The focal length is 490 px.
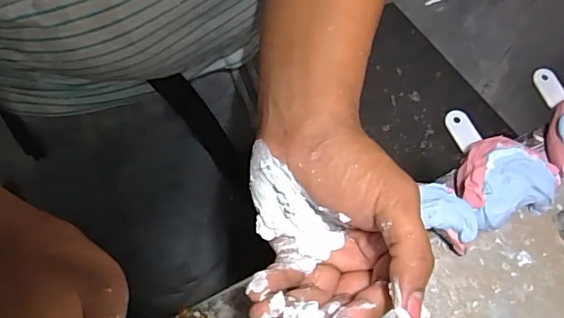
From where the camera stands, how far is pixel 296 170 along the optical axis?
0.26 metres

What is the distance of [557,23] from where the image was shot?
1.49 meters

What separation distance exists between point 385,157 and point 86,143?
0.31m

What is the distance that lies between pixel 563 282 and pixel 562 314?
0.93 inches

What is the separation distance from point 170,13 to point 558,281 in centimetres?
31.8

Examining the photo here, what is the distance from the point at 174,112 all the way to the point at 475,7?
1424 mm

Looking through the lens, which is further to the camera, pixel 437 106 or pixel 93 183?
pixel 437 106

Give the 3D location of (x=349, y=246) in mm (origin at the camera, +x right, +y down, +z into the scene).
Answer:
(41, 52, 283)

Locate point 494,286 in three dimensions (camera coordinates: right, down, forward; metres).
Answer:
(0.151, 0.090, 0.322)

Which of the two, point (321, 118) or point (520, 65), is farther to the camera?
point (520, 65)

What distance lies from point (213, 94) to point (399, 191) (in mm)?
254

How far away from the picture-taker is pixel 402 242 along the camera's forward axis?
0.23 metres

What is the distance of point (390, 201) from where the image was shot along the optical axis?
23.5cm

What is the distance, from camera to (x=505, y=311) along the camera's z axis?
0.31 m

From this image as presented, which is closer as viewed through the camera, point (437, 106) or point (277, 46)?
point (277, 46)

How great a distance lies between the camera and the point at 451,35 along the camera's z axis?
61.25 inches

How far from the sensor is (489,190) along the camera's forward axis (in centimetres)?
32.7

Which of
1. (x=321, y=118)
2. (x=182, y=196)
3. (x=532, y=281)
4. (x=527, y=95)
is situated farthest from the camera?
(x=527, y=95)

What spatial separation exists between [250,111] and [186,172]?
10.5 cm

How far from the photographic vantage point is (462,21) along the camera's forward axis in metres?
1.57

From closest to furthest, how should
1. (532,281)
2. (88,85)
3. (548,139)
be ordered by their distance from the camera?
1. (532,281)
2. (548,139)
3. (88,85)

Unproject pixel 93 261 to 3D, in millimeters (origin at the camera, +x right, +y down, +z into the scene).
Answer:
(-83, 47, 226)

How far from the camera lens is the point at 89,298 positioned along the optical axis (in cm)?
20.8
